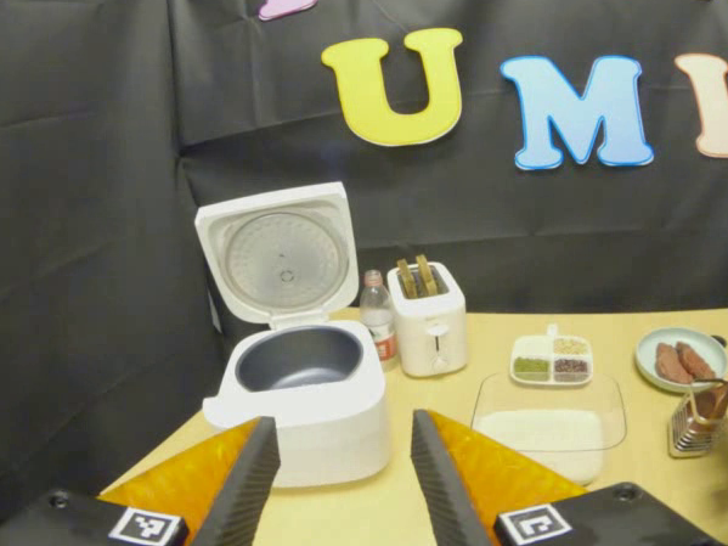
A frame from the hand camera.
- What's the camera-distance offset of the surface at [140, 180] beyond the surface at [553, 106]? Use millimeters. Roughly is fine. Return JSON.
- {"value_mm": 93}
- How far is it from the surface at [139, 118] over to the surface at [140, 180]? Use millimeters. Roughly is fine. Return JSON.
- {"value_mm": 111}
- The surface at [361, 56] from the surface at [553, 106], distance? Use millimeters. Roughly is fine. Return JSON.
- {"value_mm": 257}
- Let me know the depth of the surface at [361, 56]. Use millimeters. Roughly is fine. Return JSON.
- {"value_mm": 431}
